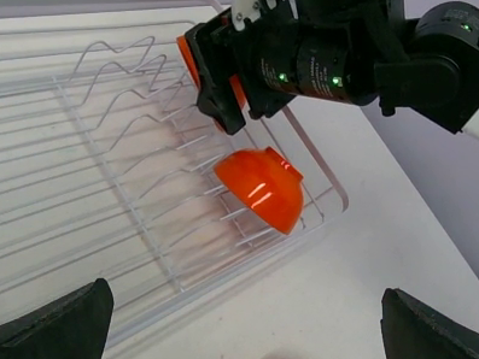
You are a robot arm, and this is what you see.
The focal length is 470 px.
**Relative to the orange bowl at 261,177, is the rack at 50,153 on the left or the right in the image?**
left

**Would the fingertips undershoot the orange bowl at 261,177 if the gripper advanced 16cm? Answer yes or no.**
Yes.

